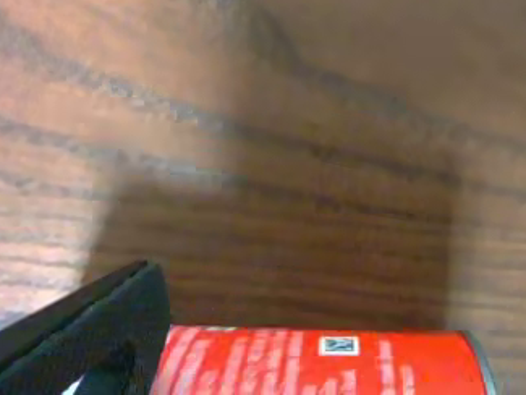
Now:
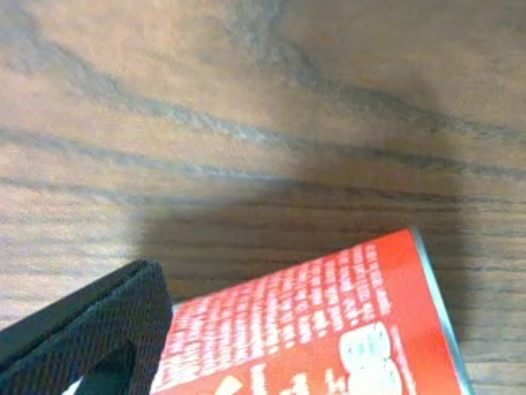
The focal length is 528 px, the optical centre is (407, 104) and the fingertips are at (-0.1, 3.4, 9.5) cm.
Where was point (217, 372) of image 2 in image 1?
out of view
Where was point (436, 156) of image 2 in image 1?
[428, 167]
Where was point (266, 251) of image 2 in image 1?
[212, 265]
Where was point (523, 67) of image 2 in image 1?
out of view
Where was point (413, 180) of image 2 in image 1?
[399, 194]
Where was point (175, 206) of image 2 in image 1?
[99, 201]
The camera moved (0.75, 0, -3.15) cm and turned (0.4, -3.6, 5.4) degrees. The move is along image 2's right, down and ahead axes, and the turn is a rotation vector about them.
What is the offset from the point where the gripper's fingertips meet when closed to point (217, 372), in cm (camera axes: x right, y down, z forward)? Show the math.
Same point in image 1: out of view, so can't triangulate
Depth by eye: about 11.8 cm
Right of the camera = (x - centre x) * depth / focal length = (217 - 407) * 11.8 / 528 = -4.2 cm
Down from the camera = (y - centre y) * depth / focal length = (372 - 104) * 11.8 / 528 = 6.0 cm
Offset = (right, down, depth) - fingertips = (-4.2, 6.0, 11.8) - (-0.1, 3.4, 9.5) = (-4.1, 2.6, 2.3) cm
Between the fingers? no
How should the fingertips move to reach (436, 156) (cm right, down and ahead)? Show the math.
Same point in image 1: (428, 167)
Lens distortion: small
With the camera's turn undone = (428, 167) rotated by (-0.4, 3.6, -5.4) degrees = (467, 167)
Disparity in x = 467 - 436 = 31 px
Pixels from centre = 467 - 407 = 60 px
Depth = (focal length * move right - pixels from centre * move ahead) / disparity = (528 * 0.75 - 60 * (-3.15)) / 31 = (396 - (-189)) / 31 = 585 / 31 = 18.9 cm
Right of the camera = (x - centre x) * depth / focal length = (436 - 407) * 18.9 / 528 = 1.0 cm
Down from the camera = (y - centre y) * depth / focal length = (156 - 104) * 18.9 / 528 = 1.9 cm
Offset = (right, down, depth) - fingertips = (1.0, 1.9, 18.9) - (-0.1, 3.4, 9.5) = (1.1, -1.5, 9.4) cm
Between the fingers? no
